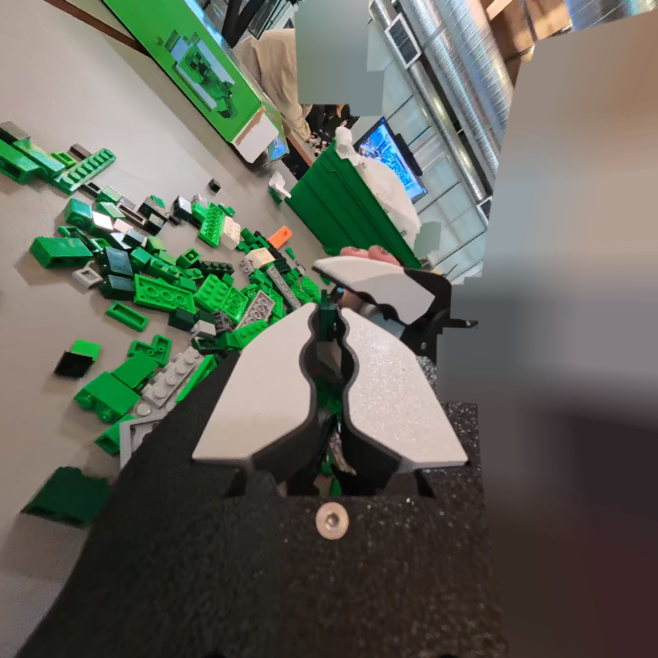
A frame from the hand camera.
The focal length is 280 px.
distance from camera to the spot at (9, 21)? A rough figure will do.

18 cm

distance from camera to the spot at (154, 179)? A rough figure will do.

21 cm

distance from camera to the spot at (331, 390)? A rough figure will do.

23 cm

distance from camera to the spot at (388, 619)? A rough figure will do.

4 cm

